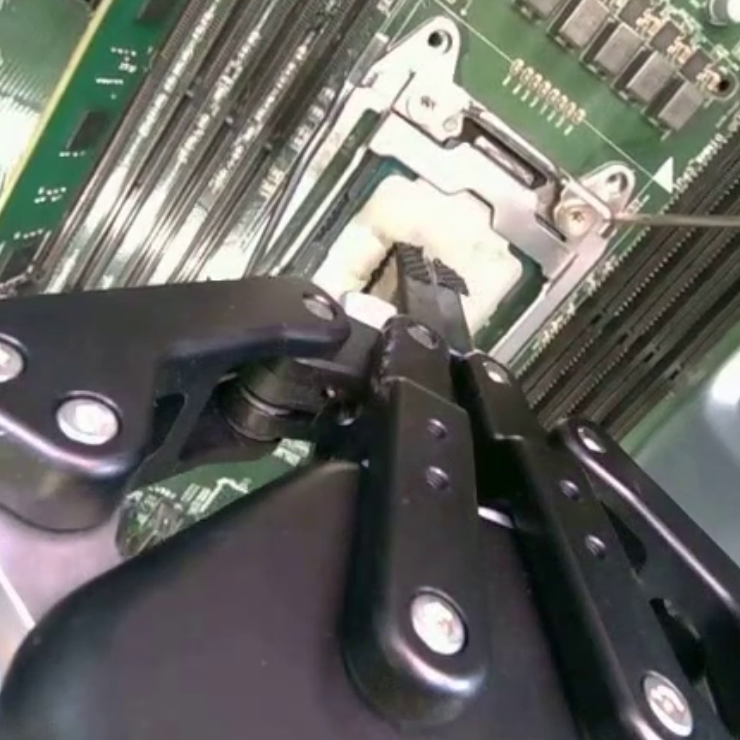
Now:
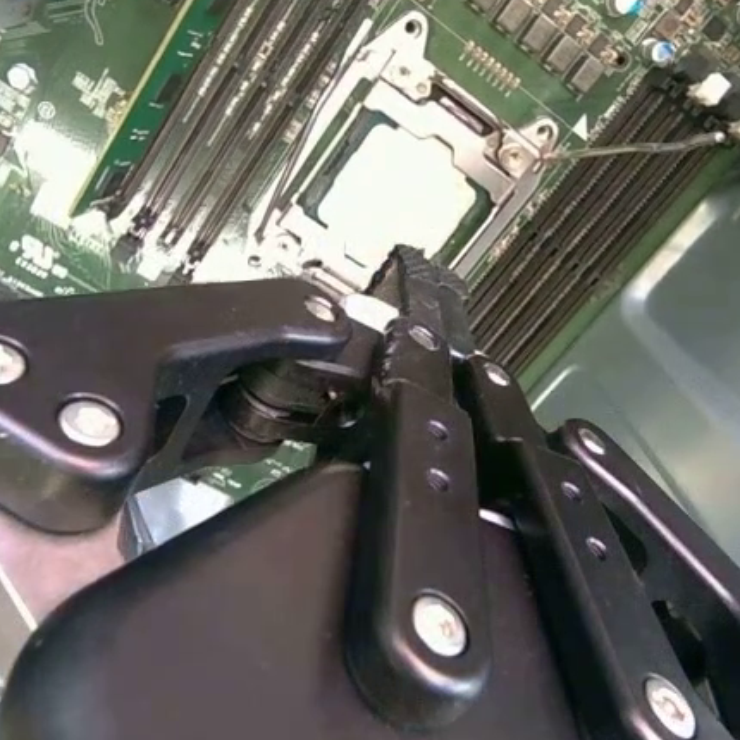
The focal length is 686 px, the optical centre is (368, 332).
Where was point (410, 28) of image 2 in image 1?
[435, 41]
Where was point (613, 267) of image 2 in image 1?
[699, 356]
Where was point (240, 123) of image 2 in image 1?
[198, 172]
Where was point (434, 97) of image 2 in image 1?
[467, 136]
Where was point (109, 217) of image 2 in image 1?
hidden
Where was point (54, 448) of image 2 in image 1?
on the gripper
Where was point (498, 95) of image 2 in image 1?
[554, 133]
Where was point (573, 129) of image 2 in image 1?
[655, 178]
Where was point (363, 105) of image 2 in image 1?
[370, 148]
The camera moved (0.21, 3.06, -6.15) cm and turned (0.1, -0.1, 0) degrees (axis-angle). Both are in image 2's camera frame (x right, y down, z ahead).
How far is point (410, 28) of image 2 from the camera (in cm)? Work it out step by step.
Match in image 1: (435, 41)
Lens distortion: small
Corrected for the turn = (435, 41) rotated by (-0.1, 0.1, 0) degrees = (436, 42)
Parallax in x = 436 - 410 = 26 px
Pixels from centre = 436 - 368 = 68 px
Depth = (focal length * move right - pixels from centre * move ahead) / parallax = (686 * 0.21 - 68 * (-6.15)) / 26 = (144.06 - (-418.2)) / 26 = 562.26 / 26 = 21.6 cm
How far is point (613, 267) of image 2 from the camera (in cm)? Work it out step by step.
Match in image 1: (699, 356)
Lens distortion: small
Corrected for the turn = (699, 356) rotated by (-0.1, 0.1, 0) degrees = (700, 357)
Parallax in y = 357 - 267 = 90 px
Pixels from centre = 357 - 332 = 25 px
Depth = (focal length * move down - pixels from centre * move ahead) / parallax = (686 * 3.06 - 25 * (-6.15)) / 90 = (2099.16 - (-153.75)) / 90 = 2252.91 / 90 = 25.0 cm
